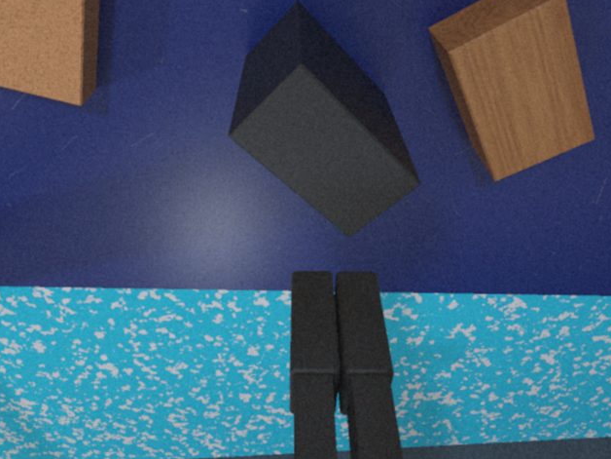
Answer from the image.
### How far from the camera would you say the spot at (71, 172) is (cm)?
Depth: 29.3 centimetres.

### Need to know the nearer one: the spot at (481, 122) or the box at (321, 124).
The box at (321, 124).

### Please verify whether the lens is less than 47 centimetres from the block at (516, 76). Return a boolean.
true

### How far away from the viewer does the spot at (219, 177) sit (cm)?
Approximately 29.8 centimetres.

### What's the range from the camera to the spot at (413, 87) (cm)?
26.7 centimetres.

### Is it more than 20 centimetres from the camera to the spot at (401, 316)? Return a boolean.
true

